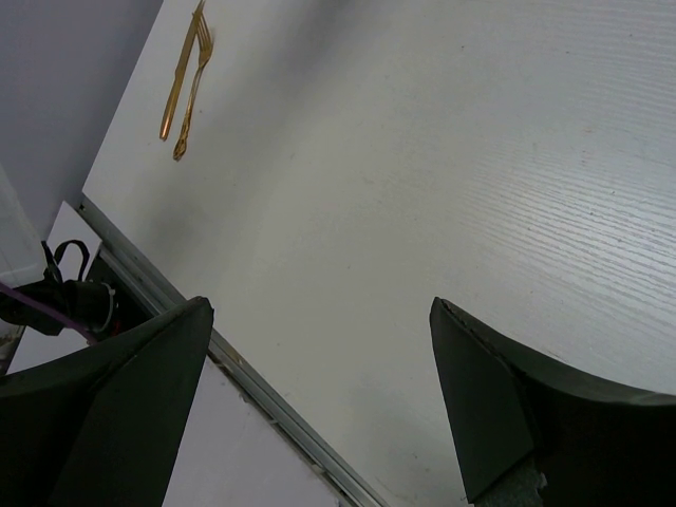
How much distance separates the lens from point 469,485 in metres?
0.107

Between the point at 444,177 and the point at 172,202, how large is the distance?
1.225 feet

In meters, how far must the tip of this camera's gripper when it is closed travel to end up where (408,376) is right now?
0.187

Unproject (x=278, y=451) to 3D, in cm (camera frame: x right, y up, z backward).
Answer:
(-5.3, -16.8, -36.0)

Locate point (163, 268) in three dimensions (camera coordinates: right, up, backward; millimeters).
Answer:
(-224, -11, -526)

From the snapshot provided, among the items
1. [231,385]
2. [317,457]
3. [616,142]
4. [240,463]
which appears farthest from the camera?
[231,385]

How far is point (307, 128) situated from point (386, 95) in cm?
9.1

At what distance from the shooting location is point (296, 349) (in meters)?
0.379

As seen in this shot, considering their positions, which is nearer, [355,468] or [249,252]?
[355,468]

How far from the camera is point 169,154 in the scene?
572 mm

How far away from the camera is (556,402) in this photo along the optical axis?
0.066m

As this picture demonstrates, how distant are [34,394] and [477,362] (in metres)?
0.089

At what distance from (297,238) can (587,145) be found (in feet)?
0.823

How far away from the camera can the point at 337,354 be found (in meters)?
0.352

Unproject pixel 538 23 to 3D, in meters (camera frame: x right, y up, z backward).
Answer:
(0.150, 0.177, -0.306)

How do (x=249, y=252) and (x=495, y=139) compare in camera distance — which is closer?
(x=495, y=139)

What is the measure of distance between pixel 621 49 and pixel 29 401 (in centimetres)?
35.3

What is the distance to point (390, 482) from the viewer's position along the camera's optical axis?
30.4 centimetres

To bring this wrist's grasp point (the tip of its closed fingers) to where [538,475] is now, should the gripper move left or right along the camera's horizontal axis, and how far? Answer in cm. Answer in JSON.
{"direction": "right", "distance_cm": 4.1}

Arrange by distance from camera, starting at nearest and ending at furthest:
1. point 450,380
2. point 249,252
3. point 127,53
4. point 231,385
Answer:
point 450,380, point 231,385, point 249,252, point 127,53

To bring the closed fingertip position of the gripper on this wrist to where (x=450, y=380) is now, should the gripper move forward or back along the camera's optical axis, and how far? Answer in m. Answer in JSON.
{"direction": "back", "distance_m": 0.026}

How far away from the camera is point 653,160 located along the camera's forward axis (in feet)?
0.818

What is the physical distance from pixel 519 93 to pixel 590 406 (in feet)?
0.997

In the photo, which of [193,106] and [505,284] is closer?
[505,284]

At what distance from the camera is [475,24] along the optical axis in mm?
336

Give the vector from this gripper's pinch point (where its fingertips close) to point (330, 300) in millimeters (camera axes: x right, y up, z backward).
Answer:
(-1, -19, -218)

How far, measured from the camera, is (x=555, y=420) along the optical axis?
66 millimetres
